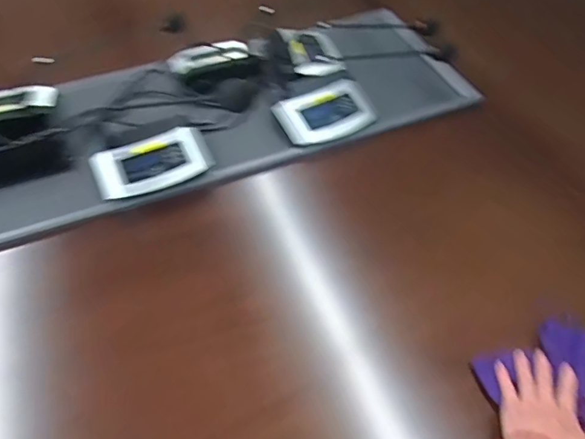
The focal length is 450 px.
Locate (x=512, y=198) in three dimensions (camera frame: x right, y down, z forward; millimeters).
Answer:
(464, -45, 942)

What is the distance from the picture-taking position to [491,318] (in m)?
1.156

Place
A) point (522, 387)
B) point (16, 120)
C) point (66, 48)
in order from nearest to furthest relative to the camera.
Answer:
point (522, 387) → point (16, 120) → point (66, 48)

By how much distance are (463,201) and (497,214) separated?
7.8cm

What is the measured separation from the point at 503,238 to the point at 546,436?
59.3 cm

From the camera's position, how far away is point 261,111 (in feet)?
3.118

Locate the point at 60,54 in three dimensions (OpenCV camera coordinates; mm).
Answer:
(-796, -566, 1536)

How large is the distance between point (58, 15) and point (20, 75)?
0.799 ft

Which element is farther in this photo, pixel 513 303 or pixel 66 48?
pixel 66 48

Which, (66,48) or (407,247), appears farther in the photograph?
(66,48)

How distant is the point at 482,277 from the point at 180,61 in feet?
2.912

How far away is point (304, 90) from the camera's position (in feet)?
3.173

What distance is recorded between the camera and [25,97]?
35.58 inches

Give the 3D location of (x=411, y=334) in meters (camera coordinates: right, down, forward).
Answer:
(0.359, 0.346, 1.354)

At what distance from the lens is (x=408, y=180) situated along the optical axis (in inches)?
43.81

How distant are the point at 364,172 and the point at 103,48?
1024 millimetres

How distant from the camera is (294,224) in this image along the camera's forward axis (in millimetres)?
2643

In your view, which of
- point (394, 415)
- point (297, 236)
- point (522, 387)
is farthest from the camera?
point (297, 236)

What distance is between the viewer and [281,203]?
8.637 ft

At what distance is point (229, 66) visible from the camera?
3.103ft

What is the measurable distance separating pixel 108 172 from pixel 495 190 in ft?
2.549

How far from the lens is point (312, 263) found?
2722 millimetres

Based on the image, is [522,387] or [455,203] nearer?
[522,387]
